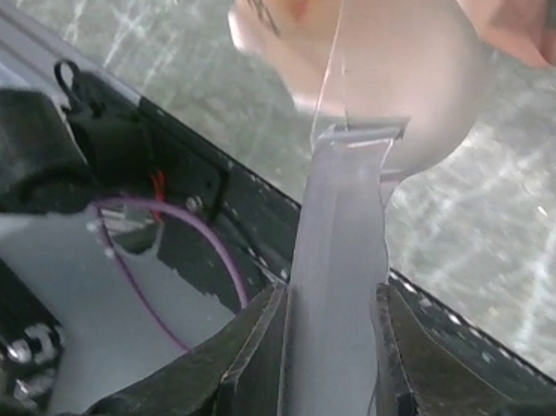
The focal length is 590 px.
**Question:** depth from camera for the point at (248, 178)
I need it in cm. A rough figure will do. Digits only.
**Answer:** 47

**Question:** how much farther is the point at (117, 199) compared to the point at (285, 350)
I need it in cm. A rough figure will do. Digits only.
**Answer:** 37

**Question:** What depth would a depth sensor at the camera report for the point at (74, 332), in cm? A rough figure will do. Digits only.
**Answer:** 67

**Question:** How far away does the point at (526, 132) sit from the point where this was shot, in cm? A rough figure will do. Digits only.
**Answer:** 33

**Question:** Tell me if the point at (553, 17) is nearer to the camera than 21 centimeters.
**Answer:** No

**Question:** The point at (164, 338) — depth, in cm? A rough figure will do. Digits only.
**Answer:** 57

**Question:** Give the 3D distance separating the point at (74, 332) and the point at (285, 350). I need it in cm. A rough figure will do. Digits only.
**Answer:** 59

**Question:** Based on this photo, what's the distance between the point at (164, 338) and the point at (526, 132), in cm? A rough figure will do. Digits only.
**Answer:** 39

